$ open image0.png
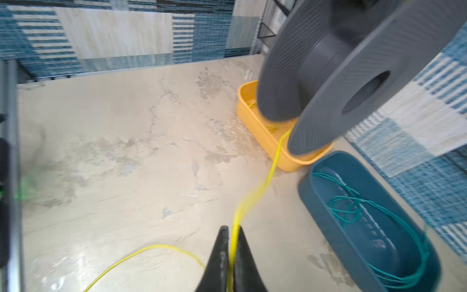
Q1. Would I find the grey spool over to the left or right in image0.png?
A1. right

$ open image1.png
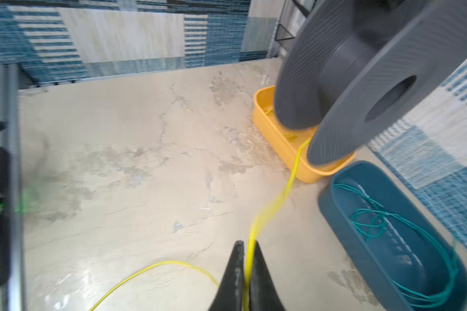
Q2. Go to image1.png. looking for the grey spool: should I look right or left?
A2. right

